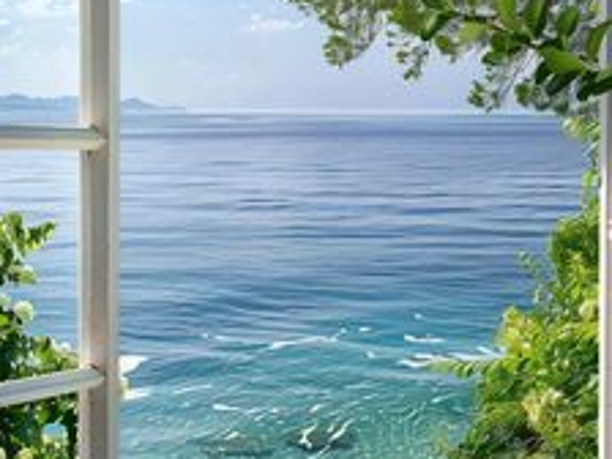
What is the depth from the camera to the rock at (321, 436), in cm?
907.0
